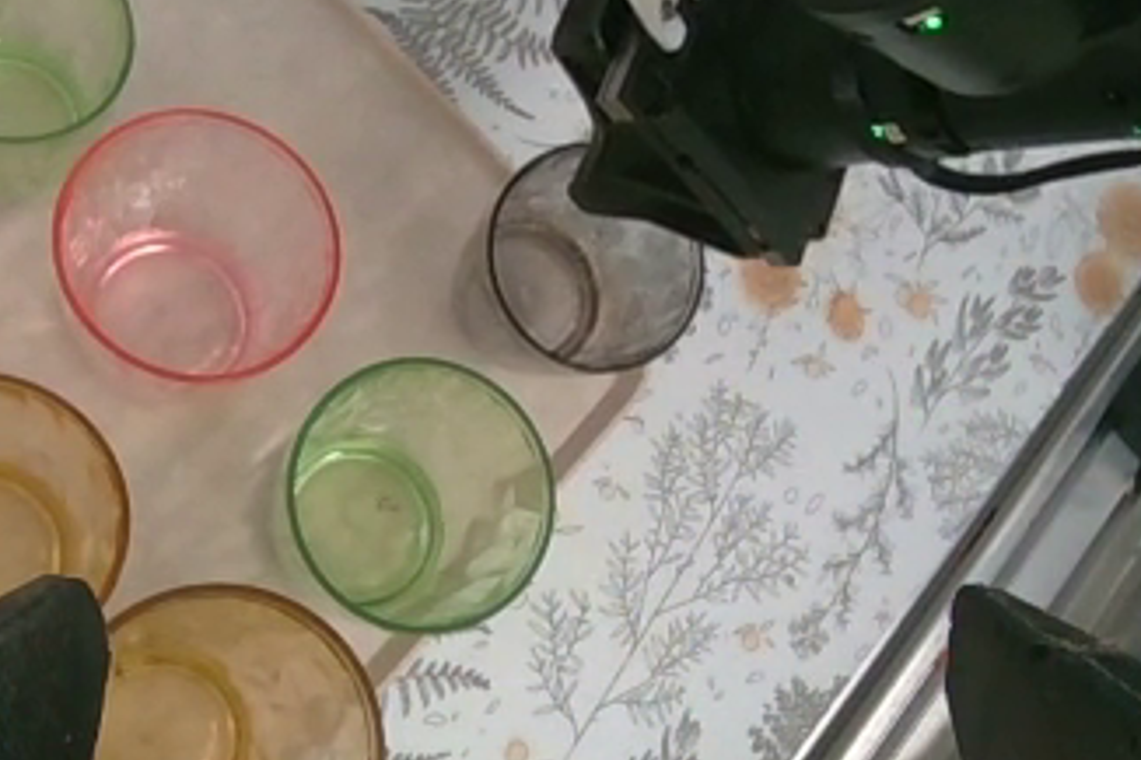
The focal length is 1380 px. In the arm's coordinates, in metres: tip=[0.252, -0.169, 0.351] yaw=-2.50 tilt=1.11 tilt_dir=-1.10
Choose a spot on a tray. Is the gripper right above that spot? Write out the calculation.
Tray: at (253, 33)
Spot straight below the gripper: (218, 683)
Offset right in the image ≈ 0.005 m
Offset up in the image ≈ 0.241 m
Image right, in the arm's axes = (cos(yaw), sin(yaw)) = (cos(-2.50), sin(-2.50)) = (-0.801, -0.598)
Image up, in the arm's axes = (-sin(yaw), cos(yaw)) = (0.598, -0.801)
Move = offset right * image right + offset up * image up = 0.005 * (-0.801, -0.598) + 0.241 * (0.598, -0.801) = (0.140, -0.196) m
Target = tip + move = (0.252, -0.169) + (0.140, -0.196) = (0.392, -0.365) m
Distance to move = sqrt(0.140^2 + (-0.196)^2) = 0.241 m
Lined up (within 0.02 m)? 0.241 >= 0.02, so no
